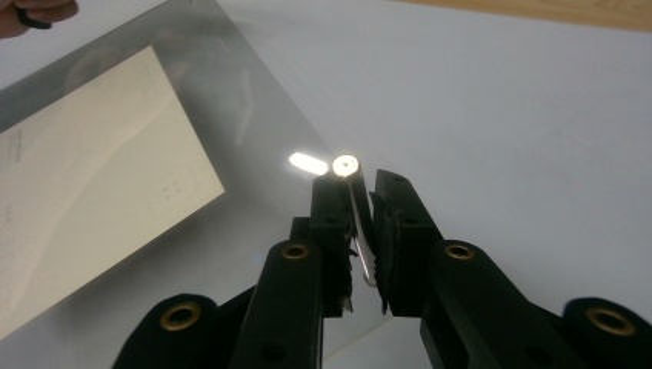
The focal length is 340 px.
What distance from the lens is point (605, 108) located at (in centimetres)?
21.7

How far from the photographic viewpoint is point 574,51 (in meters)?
0.254

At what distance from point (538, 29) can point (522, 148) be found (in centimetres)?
13.6

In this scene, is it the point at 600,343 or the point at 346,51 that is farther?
the point at 346,51

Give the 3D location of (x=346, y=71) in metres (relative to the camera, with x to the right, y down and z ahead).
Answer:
(0.018, -0.096, 0.286)

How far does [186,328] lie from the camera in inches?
2.17

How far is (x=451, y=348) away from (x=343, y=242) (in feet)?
0.101

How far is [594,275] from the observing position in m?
0.159

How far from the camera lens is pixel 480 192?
19.5cm

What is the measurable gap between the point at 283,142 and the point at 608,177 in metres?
0.202

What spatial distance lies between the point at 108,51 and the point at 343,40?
0.280 metres

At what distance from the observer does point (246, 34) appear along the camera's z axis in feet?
1.161

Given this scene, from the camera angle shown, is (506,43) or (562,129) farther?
(506,43)

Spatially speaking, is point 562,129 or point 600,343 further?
point 562,129

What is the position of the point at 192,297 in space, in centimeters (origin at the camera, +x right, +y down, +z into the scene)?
(-2.5, 2.1, 6.2)

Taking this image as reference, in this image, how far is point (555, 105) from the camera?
0.225m

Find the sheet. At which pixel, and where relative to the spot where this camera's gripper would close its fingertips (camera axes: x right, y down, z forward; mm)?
(254, 114), offset (-67, -63, 160)

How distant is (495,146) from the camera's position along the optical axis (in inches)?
8.37
